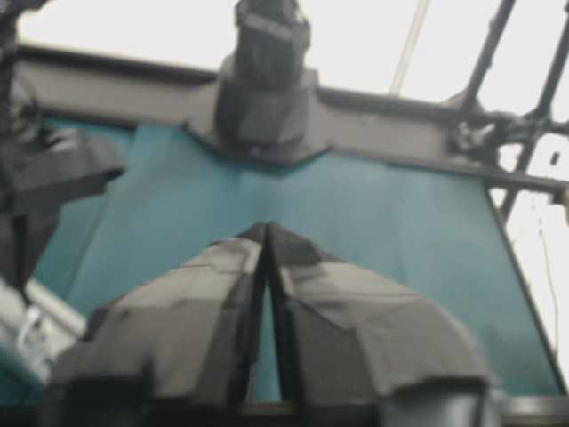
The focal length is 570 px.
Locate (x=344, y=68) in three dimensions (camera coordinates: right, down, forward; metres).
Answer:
(0.183, -0.366, 1.464)

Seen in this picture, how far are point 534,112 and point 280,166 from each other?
1.237 ft

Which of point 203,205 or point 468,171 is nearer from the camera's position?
point 203,205

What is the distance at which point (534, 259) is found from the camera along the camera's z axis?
0.66 metres

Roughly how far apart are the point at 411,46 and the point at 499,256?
2.956 ft

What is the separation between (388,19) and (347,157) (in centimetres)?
76.1

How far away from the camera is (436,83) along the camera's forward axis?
1.48 meters

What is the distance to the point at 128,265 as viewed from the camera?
556 millimetres

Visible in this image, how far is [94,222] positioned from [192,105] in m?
0.25

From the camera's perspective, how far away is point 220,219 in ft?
2.05

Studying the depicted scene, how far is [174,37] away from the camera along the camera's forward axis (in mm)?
1392

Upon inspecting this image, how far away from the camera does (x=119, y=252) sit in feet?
1.86

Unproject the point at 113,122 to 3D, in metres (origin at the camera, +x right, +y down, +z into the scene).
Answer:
(-0.208, -0.113, 0.735)

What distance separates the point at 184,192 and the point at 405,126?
37.0 cm

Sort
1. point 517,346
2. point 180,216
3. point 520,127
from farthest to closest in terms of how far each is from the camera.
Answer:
point 520,127
point 180,216
point 517,346

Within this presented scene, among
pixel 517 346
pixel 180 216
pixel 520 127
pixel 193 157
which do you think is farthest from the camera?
pixel 520 127

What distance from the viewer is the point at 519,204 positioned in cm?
73.2

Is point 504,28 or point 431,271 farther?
point 504,28

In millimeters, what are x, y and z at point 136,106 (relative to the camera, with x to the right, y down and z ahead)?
(-187, -141, 775)

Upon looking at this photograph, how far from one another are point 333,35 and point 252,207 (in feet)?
2.92

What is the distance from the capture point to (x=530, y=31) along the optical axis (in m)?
1.02

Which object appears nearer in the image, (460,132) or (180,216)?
(180,216)

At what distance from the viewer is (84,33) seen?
1394 millimetres
